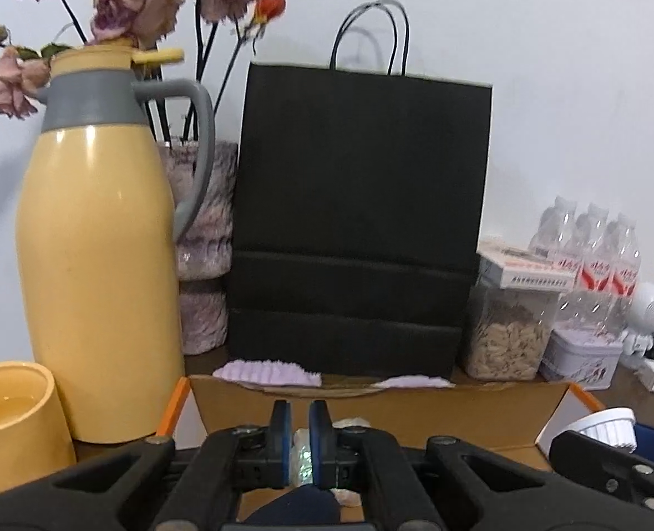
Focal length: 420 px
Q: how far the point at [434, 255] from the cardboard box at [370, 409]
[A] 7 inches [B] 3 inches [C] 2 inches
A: A
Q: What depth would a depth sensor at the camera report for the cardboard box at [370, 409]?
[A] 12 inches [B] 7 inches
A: A
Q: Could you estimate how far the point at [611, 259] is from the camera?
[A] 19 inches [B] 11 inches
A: A
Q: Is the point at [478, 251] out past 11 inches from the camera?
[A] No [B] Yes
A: B
